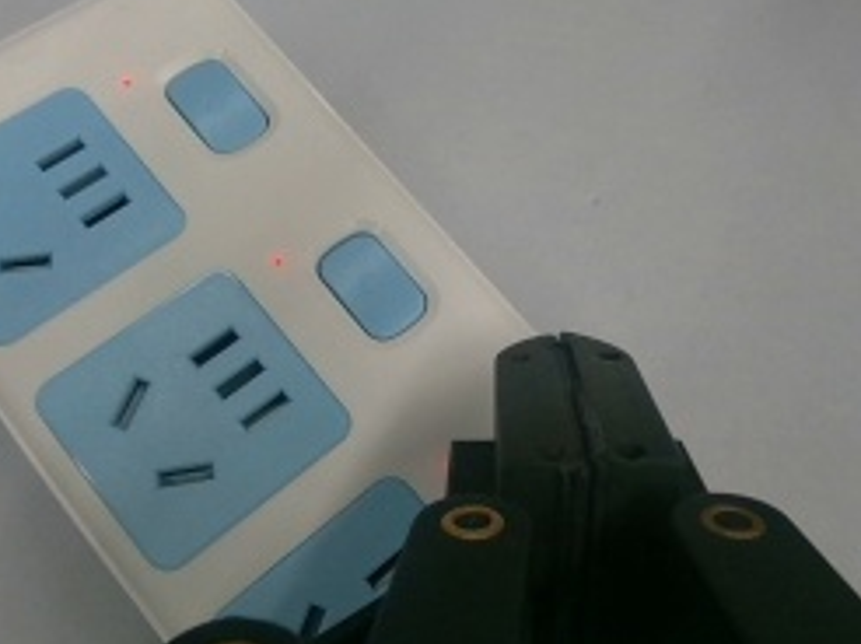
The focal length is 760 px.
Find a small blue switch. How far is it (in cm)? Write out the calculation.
Position in the image: (211, 96)
Edge pixels: (194, 125), (243, 86)
Size in pixels = √((243 − 194)² + (125 − 86)²) = 63 px
True size ≈ 1.1 cm
Depth = focal length × true size ÷ size in pixels = 760 × 1.1 ÷ 63 = 13.3 cm
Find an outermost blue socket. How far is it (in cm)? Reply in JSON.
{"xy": [36, 211], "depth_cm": 11.9}
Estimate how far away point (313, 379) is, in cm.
11.5
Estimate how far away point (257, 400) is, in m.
0.113
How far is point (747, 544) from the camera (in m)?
0.067
